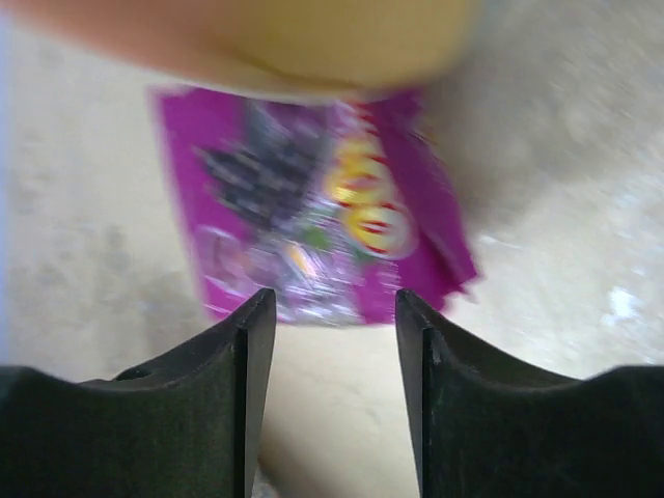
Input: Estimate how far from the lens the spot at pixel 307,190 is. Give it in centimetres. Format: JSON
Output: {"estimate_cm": 17.3}
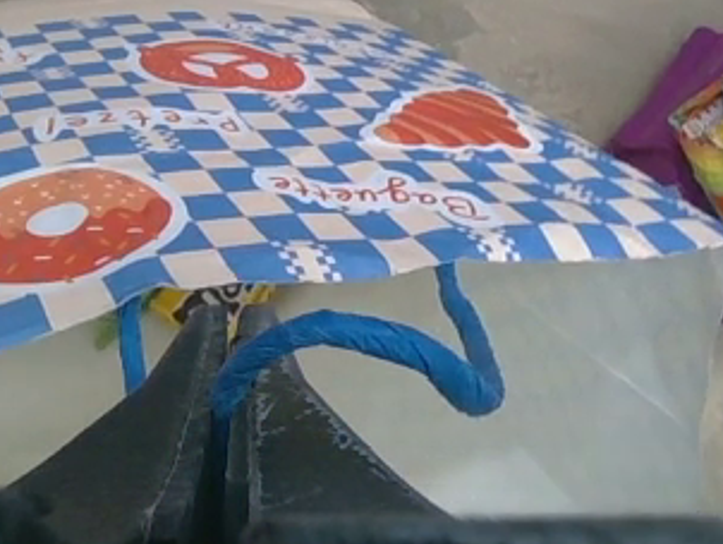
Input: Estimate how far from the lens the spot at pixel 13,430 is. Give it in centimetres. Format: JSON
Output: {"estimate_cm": 44.2}
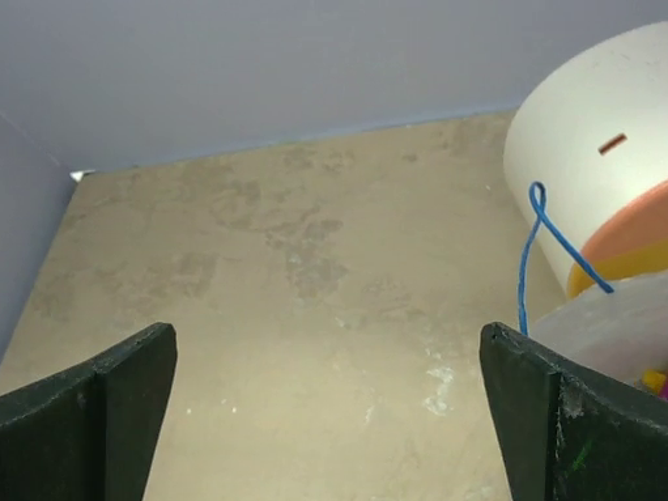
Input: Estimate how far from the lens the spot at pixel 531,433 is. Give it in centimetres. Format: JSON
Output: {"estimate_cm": 11.0}
